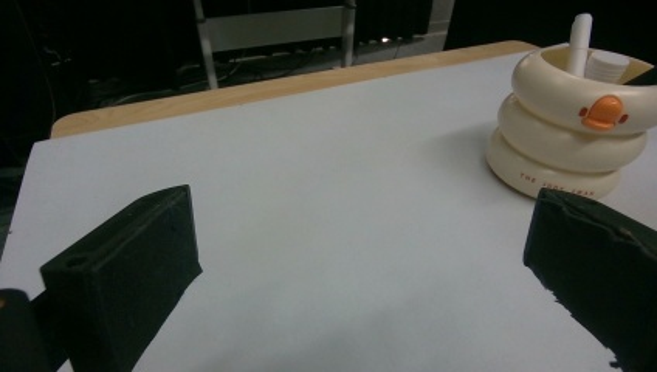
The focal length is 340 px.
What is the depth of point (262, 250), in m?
0.228
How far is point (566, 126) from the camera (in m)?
0.229
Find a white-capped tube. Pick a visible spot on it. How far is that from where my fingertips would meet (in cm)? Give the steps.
Where the fingertips would meet: pixel (357, 208), depth ≈ 11.4 cm
White-capped tube: pixel (606, 62), depth ≈ 24.7 cm
Ahead = object depth − fingertip depth = 24.7 − 11.4 = 13.3 cm
Right of the fingertips ≈ 19.6 cm
Down from the fingertips ≈ -9.9 cm
Straight-line distance = √(ahead² + right² + down²) = √(13.3² + 19.6² + (-9.9)²) = 25.7 cm
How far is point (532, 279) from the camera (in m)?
0.215
